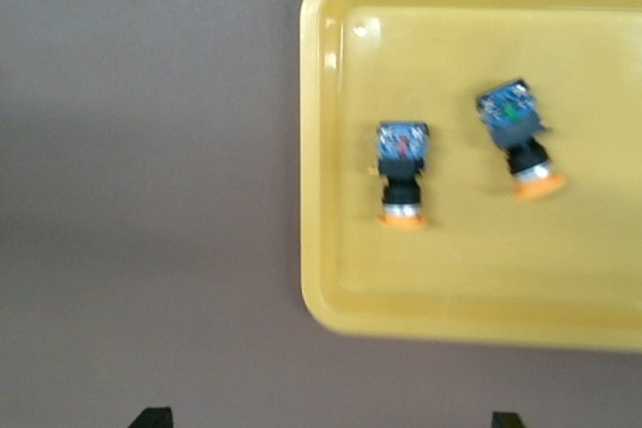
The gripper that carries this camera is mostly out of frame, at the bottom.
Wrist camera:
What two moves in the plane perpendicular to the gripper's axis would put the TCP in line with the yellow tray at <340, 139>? left 0.011 metres, then up 0.096 metres
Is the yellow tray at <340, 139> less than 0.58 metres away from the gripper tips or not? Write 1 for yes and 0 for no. 1
